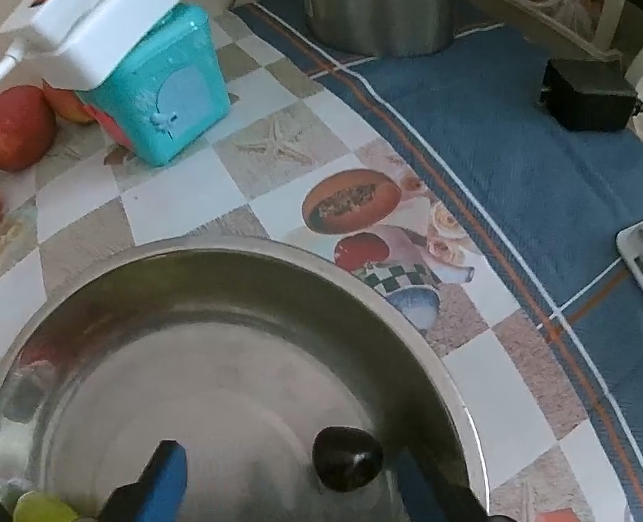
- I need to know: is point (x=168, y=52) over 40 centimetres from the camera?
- no
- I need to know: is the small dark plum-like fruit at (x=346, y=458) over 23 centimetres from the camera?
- no
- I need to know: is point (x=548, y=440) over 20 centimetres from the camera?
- no
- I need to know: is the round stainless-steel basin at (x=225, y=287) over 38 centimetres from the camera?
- no
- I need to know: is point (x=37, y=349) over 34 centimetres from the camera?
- no
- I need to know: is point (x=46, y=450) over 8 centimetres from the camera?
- yes
